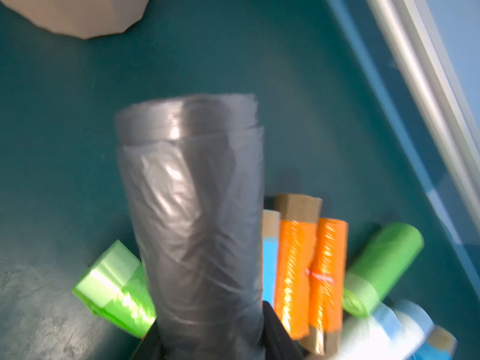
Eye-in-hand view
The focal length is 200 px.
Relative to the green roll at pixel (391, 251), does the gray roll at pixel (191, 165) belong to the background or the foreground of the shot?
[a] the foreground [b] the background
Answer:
a
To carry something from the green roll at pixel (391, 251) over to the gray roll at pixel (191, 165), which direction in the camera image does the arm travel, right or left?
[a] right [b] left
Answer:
b
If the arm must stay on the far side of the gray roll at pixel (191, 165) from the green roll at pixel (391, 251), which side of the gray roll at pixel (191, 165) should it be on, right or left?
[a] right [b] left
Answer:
b
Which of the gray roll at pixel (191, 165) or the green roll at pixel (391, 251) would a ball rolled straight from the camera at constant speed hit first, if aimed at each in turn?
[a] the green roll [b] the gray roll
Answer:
b
